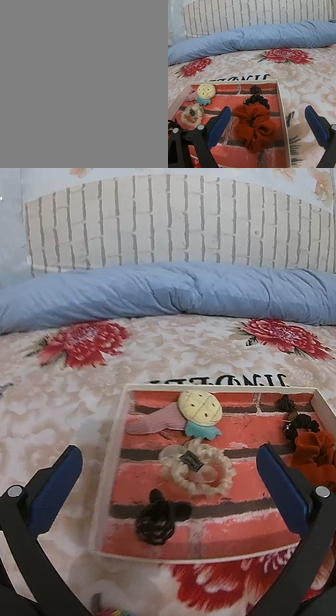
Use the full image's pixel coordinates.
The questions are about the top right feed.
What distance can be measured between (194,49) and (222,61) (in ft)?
1.068

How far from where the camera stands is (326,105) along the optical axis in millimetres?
204

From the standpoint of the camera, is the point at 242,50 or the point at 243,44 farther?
the point at 242,50

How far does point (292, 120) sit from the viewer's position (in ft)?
0.673

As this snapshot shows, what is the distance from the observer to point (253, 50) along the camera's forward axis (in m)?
0.645

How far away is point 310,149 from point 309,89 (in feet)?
0.588

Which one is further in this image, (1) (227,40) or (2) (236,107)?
(1) (227,40)

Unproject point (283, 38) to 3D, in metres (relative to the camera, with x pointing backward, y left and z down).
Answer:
(-0.582, -0.199, -0.294)

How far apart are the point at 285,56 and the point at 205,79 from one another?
1.342ft

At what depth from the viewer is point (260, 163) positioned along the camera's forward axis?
0.139 meters

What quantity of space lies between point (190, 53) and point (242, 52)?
42.7 centimetres

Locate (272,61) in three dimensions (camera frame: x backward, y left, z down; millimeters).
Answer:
(-461, -94, -107)

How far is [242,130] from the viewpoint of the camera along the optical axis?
0.583ft

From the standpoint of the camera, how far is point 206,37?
0.702 m

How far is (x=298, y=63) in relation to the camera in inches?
16.37

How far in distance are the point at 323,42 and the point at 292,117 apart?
2.113 ft

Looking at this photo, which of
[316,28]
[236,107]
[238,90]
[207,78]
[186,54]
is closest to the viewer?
[236,107]

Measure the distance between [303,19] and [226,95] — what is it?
110.8cm

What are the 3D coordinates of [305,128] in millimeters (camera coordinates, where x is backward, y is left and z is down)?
(-180, -112, 98)

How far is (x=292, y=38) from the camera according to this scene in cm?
57.0

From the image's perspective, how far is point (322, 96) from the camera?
0.230 m

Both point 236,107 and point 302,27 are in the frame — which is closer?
point 236,107

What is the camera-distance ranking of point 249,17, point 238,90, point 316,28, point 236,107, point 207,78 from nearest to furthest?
1. point 236,107
2. point 238,90
3. point 207,78
4. point 316,28
5. point 249,17
